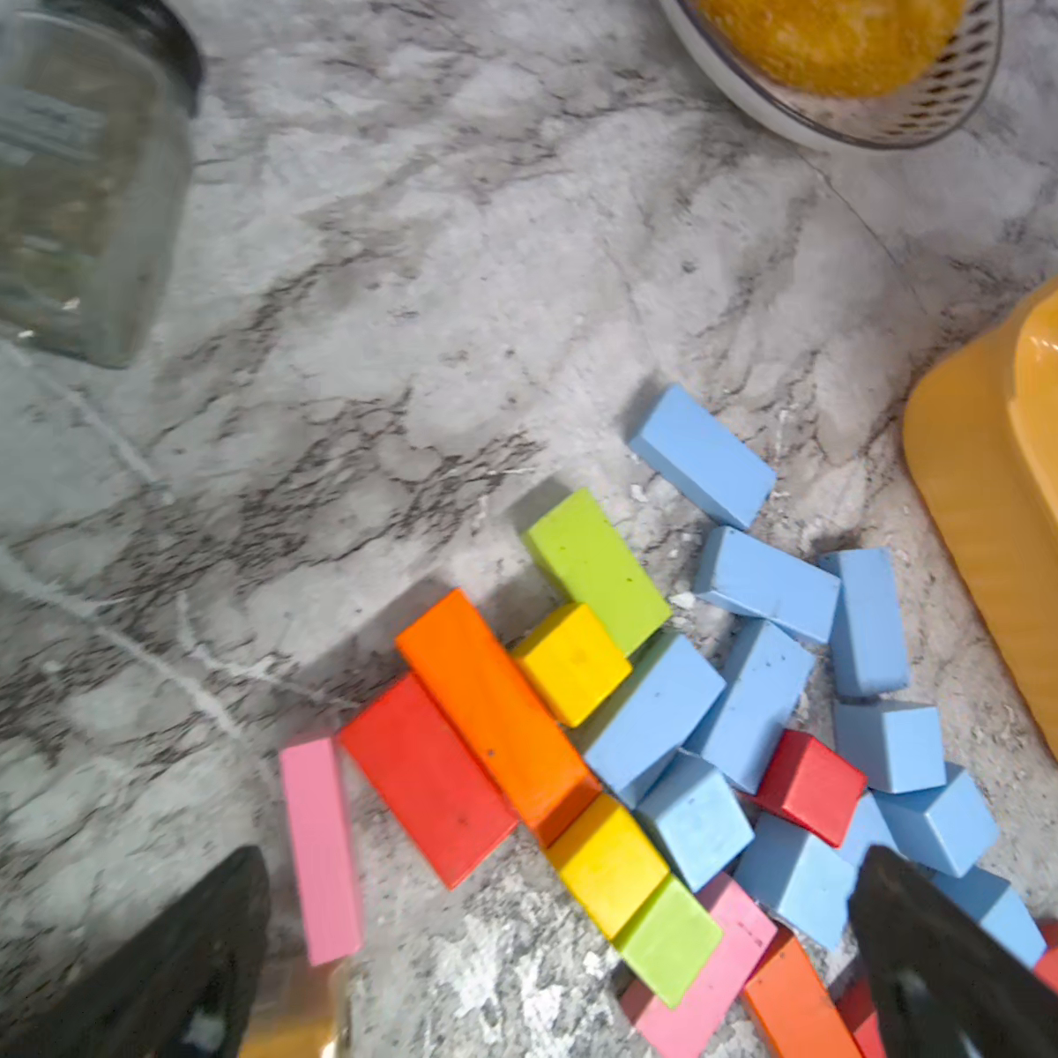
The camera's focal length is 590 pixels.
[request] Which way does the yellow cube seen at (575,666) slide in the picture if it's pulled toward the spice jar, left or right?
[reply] left
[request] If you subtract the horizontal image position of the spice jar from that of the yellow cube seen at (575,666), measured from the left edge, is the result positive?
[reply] yes
